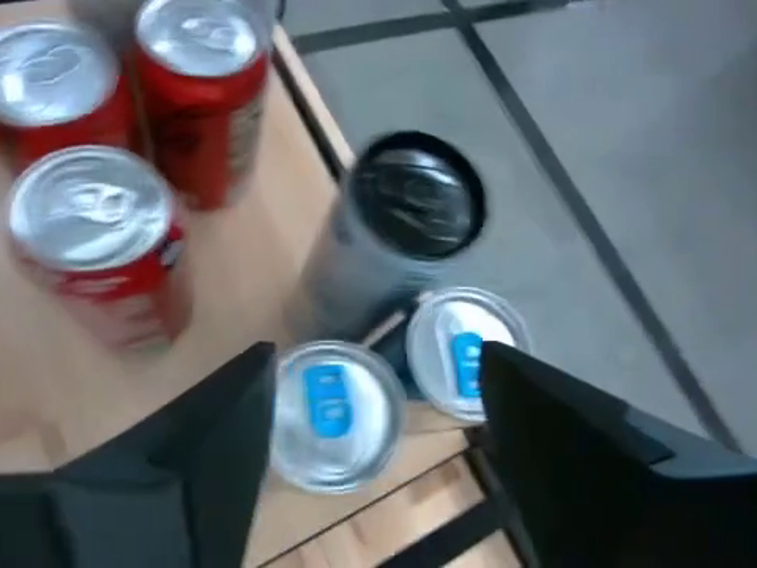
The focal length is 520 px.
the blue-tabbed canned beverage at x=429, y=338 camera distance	194 millimetres.
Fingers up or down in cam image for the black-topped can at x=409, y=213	Up.
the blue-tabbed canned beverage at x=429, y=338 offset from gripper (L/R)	23 millimetres right.
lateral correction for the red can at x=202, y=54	72 millimetres left.
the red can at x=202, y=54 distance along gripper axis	155 millimetres.
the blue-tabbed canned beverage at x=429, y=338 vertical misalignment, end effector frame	33 millimetres down.
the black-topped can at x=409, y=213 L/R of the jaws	Right.
